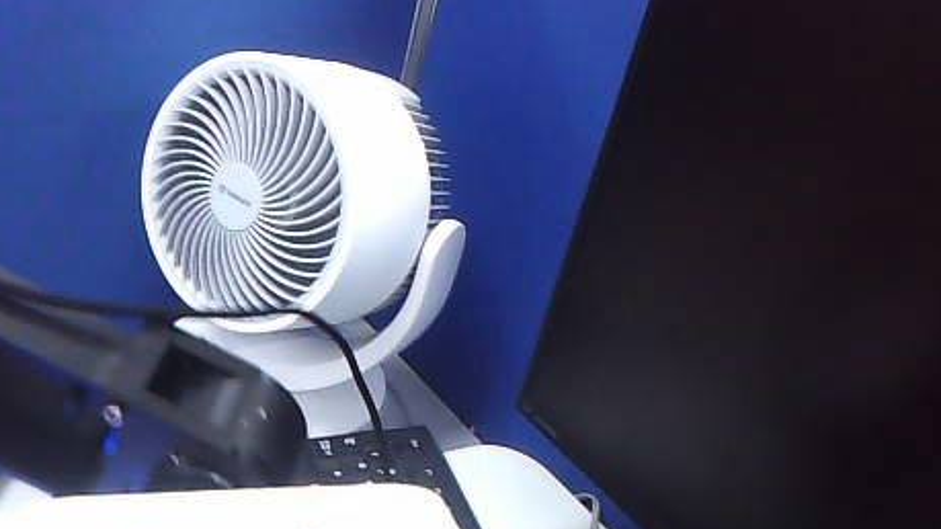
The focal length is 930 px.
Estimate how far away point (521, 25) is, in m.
0.731
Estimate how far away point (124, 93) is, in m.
0.743
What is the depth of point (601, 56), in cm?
66.4
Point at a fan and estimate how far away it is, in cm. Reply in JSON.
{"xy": [296, 185], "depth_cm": 62.6}
